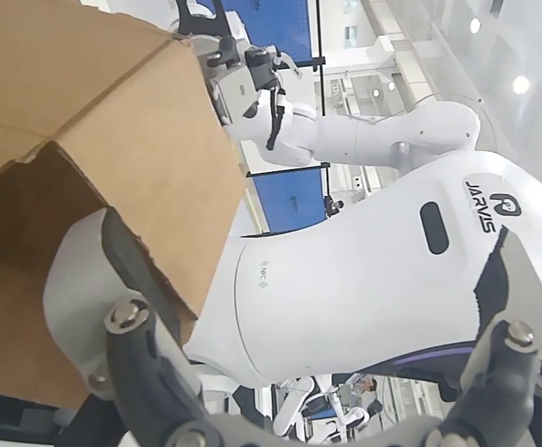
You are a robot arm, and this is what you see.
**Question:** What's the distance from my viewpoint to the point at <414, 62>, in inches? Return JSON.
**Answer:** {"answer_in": 222.7}

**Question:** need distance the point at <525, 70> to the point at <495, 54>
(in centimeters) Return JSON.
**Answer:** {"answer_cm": 62.5}

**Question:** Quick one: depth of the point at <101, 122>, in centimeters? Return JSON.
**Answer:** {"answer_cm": 10.0}

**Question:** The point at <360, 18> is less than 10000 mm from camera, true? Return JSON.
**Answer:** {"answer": true}

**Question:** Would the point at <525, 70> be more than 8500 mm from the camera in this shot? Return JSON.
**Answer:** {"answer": false}

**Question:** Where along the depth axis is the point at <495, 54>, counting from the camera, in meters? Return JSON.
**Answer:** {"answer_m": 4.510}

